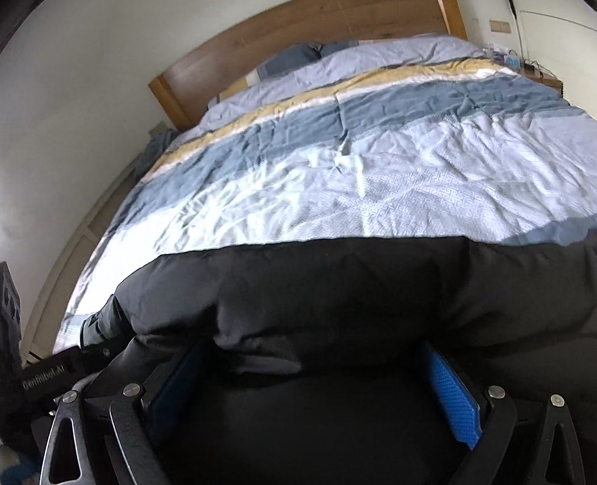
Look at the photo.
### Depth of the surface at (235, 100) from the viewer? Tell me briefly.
The distance between the lens and the surface at (235, 100) is 103.6 centimetres.

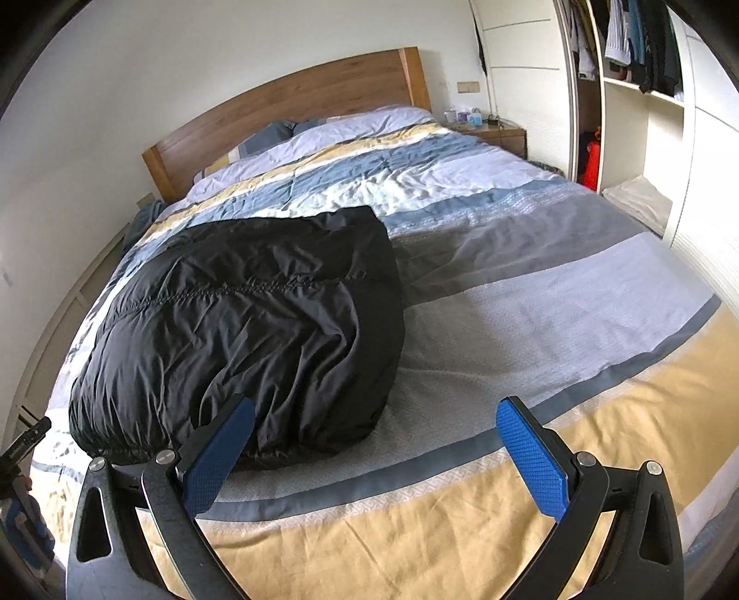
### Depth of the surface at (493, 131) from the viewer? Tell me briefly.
The distance between the lens and the surface at (493, 131) is 128.5 centimetres.

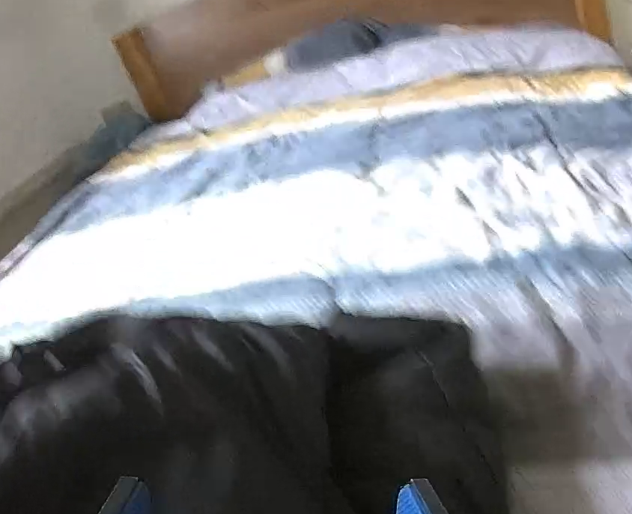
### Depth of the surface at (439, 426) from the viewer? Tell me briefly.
The distance between the lens and the surface at (439, 426) is 22.1 centimetres.

